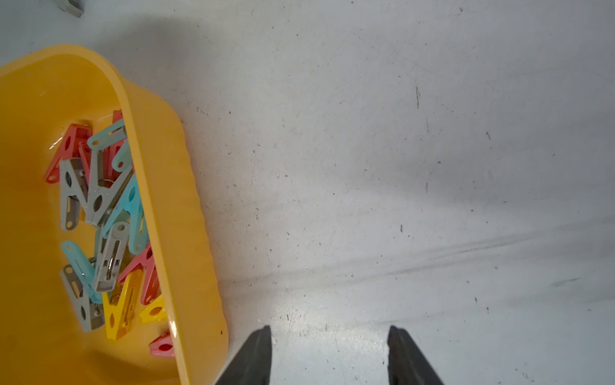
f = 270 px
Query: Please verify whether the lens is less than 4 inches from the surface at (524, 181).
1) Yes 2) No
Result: 2
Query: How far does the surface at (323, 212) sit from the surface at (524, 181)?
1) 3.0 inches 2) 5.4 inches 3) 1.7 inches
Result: 2
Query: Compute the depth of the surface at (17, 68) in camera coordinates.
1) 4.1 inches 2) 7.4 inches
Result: 2
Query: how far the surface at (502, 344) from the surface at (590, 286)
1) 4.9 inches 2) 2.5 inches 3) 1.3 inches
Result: 2
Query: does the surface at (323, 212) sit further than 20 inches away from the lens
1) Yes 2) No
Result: 2
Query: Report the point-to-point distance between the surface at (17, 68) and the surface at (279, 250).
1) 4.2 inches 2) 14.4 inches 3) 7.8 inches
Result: 3
